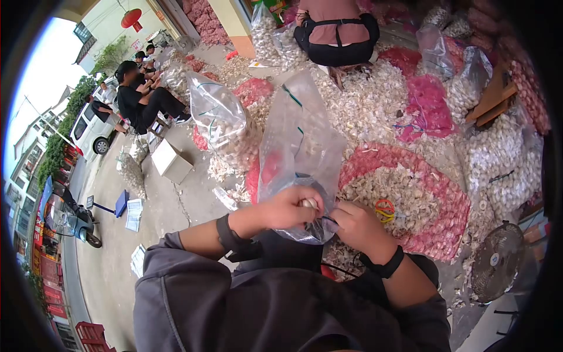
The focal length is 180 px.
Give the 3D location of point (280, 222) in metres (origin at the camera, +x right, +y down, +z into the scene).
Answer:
(-0.002, 0.076, 0.285)

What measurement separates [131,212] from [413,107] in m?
3.153

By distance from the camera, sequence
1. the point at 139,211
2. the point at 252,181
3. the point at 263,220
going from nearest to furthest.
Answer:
the point at 263,220, the point at 252,181, the point at 139,211

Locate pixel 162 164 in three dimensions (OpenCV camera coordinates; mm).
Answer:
(-886, -79, 1137)

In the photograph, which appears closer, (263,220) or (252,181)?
(263,220)

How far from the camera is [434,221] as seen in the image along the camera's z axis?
58.2 centimetres

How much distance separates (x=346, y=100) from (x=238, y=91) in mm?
971

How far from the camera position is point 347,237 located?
30.0 centimetres

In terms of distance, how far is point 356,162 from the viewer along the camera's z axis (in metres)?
0.860

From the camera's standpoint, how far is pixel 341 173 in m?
0.851

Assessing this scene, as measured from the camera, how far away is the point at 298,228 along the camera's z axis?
335mm

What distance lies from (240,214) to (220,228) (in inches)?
1.79

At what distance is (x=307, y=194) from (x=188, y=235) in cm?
24.4

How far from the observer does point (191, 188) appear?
123.1 cm

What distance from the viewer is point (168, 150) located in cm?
118.1

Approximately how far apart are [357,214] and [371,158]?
0.704 metres

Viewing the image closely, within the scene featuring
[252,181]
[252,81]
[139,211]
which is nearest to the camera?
[252,181]

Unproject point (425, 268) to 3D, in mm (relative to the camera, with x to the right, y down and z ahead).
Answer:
(383, 248, 313)

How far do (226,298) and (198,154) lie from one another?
4.508ft

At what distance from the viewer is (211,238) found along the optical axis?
296 mm

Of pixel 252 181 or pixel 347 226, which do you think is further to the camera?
pixel 252 181

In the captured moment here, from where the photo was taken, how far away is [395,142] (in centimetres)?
92.3
